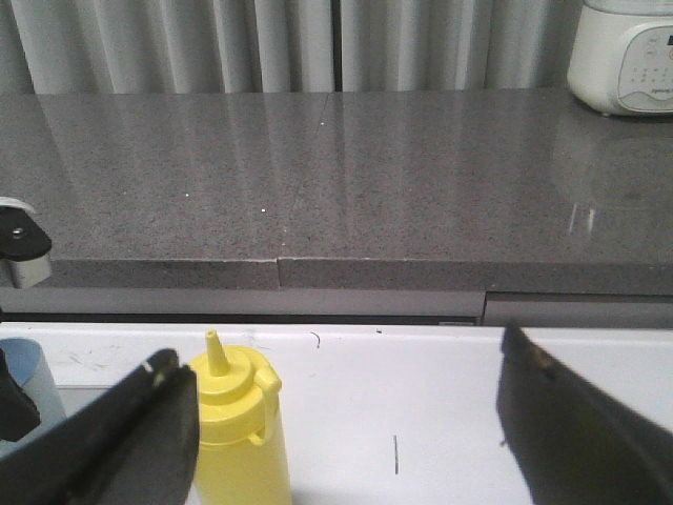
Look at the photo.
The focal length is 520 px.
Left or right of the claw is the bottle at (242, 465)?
In this image, the bottle at (242, 465) sits on the gripper's left.
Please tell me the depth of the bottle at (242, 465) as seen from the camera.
The picture puts the bottle at (242, 465) at a depth of 30.9 centimeters.
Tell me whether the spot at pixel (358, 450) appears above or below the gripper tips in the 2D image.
In the 2D image, the spot at pixel (358, 450) is below the gripper tips.
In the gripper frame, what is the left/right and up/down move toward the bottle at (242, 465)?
To line the gripper up with the bottle at (242, 465) in its own frame, it should move 5.8 centimeters to the left and 16.3 centimeters down.
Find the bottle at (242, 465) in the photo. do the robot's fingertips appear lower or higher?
In the photo, the robot's fingertips appear higher than the bottle at (242, 465).
